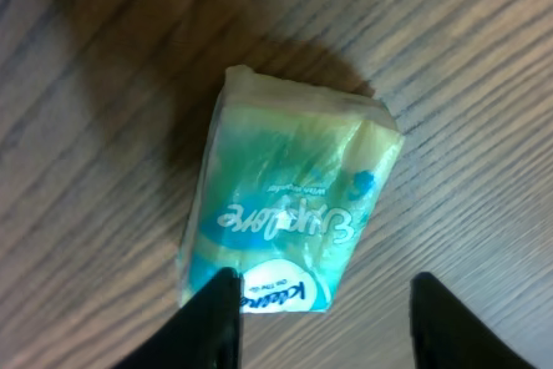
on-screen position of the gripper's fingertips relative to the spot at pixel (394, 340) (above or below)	above
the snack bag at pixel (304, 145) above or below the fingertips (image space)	above
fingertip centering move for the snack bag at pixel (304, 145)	0.3in left; 1.1in up
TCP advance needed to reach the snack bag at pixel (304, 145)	0.8in
